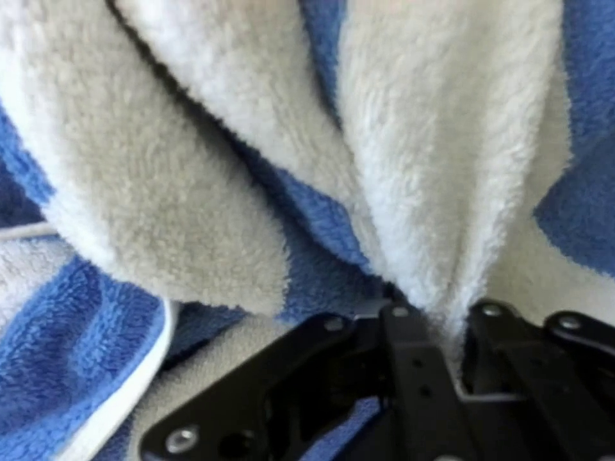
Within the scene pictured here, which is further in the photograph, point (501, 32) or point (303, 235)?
point (303, 235)

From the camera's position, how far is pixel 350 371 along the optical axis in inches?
4.71

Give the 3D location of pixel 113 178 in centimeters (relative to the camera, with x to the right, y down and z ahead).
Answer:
(-4.2, -1.1, 10.4)

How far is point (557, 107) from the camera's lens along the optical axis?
0.117 metres

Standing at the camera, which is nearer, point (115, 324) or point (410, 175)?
point (410, 175)

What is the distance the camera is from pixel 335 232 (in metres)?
0.129

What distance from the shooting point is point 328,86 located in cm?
11.2

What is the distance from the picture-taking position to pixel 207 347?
0.166 meters

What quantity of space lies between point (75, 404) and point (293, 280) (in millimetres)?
83

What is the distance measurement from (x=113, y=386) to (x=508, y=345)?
11.6 centimetres

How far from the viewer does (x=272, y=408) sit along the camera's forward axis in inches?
3.71

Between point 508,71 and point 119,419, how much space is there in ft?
0.479

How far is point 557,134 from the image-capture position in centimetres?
12.0

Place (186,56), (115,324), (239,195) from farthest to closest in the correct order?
(115,324) > (239,195) > (186,56)

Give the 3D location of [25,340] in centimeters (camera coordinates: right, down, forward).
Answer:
(-8.7, 3.4, 15.1)

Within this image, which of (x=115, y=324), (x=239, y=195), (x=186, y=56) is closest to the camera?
(x=186, y=56)

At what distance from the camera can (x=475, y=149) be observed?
0.390 ft

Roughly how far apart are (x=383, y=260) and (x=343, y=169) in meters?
0.031

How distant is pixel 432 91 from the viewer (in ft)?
0.359

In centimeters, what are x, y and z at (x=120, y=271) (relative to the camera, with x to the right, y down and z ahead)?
(-4.4, 1.0, 11.3)

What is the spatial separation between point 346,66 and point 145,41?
43 mm

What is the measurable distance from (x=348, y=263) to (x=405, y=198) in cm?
3.2

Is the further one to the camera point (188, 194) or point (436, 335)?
point (436, 335)
